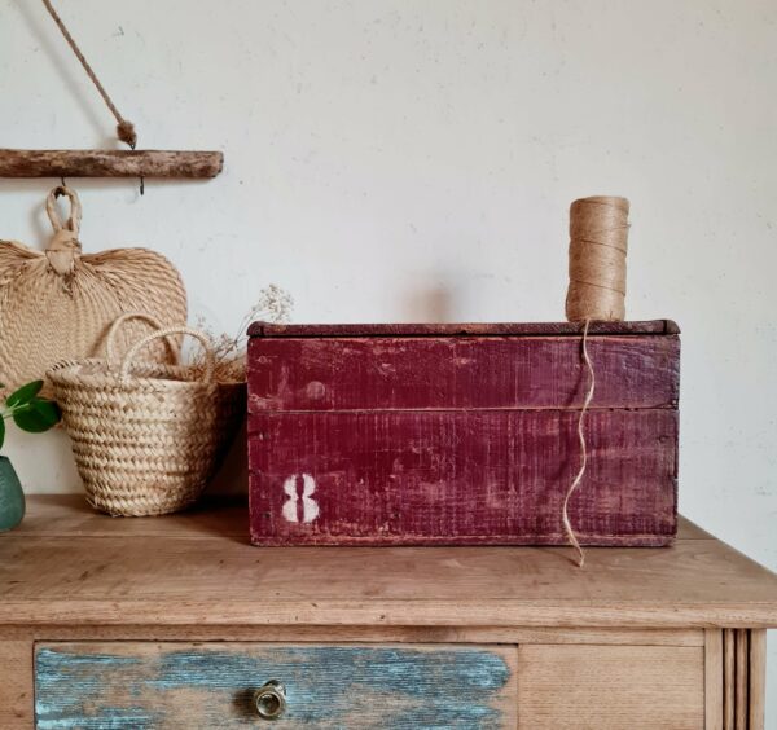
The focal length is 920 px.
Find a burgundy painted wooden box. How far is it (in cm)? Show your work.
Pixel: (462, 432)
Endpoints: (249, 436), (676, 432)
Span in pixels = √((676 - 249)² + (436 - 432)²) = 427 px
Physical span ≈ 41.7 cm
Distance from the camera = focal length × physical span / span in pixels = 920 × 41.7 / 427 = 89.8 cm
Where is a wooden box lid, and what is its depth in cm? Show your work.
Pixel: (462, 328)
Endpoints: (249, 331), (676, 328)
Span in pixels = √((676 - 249)² + (331 - 328)²) = 427 px
Physical span ≈ 41.3 cm
Distance from the camera = focal length × physical span / span in pixels = 920 × 41.3 / 427 = 89.0 cm
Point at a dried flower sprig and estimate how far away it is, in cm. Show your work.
Pixel: (237, 343)
Endpoints: (196, 369), (285, 291)
Span in pixels = √((285 - 196)² + (369 - 291)²) = 118 px
Physical span ≈ 15.0 cm
Distance from the camera = focal length × physical span / span in pixels = 920 × 15.0 / 118 = 116.9 cm
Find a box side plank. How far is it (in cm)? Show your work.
Pixel: (459, 374)
Endpoints: (249, 374), (676, 370)
Span in pixels = √((676 - 249)² + (374 - 370)²) = 427 px
Physical span ≈ 41.5 cm
Distance from the camera = focal length × physical span / span in pixels = 920 × 41.5 / 427 = 89.4 cm
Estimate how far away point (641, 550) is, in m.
0.90
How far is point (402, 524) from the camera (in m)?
0.91
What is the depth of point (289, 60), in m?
1.17
